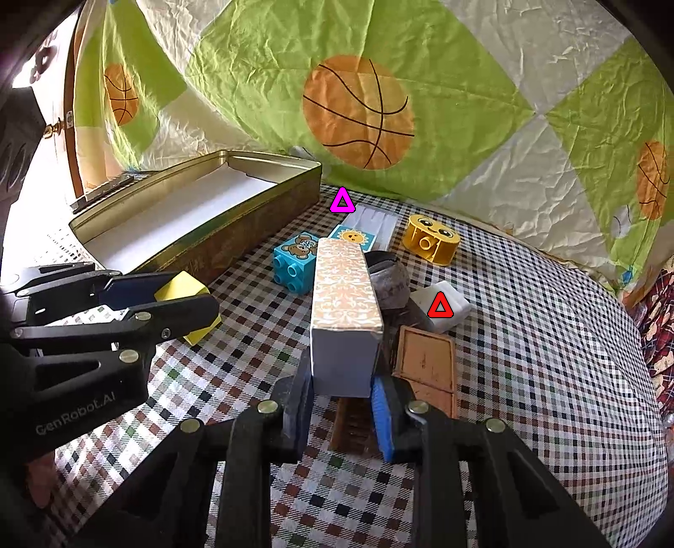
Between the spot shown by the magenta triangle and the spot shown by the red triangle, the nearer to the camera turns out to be the spot shown by the red triangle.
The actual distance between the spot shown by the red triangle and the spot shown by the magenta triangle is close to 22.7 centimeters.
